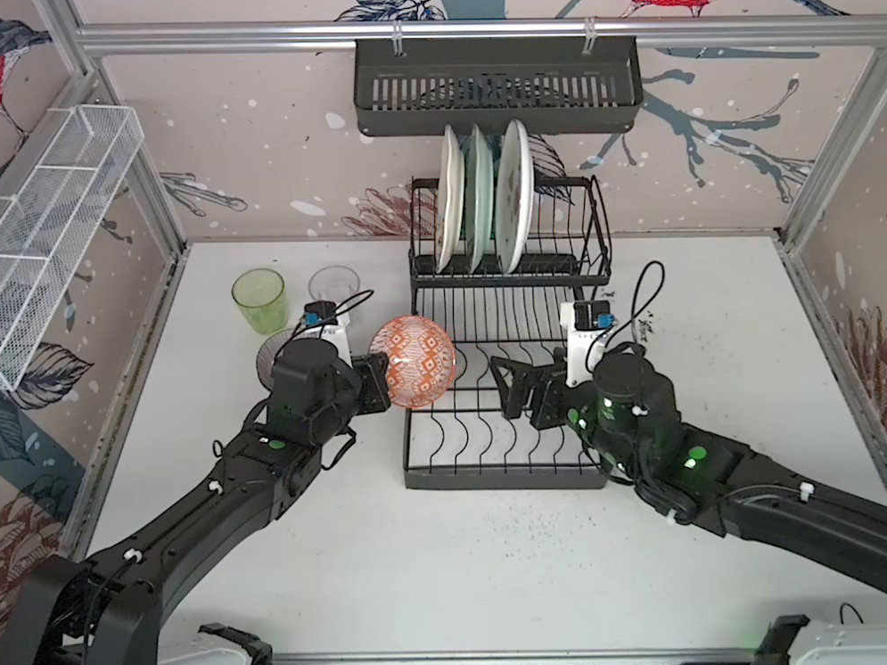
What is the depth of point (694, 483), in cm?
57.2
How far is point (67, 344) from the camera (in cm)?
95.7
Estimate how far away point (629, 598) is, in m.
0.844
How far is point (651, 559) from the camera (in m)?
0.854
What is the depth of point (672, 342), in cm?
108.8
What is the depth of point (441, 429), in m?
0.953
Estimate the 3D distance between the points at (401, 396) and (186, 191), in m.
0.633
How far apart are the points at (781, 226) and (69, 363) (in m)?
1.269
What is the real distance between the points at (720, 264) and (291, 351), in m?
0.865
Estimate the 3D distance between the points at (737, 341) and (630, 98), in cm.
44.8
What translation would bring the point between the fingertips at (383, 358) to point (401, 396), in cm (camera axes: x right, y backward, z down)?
2.6, 2.8, 4.6
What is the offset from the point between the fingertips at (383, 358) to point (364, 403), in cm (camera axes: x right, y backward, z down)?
-1.4, 9.4, 4.4
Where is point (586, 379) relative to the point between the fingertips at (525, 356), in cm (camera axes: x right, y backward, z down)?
5.5, 8.9, 1.6
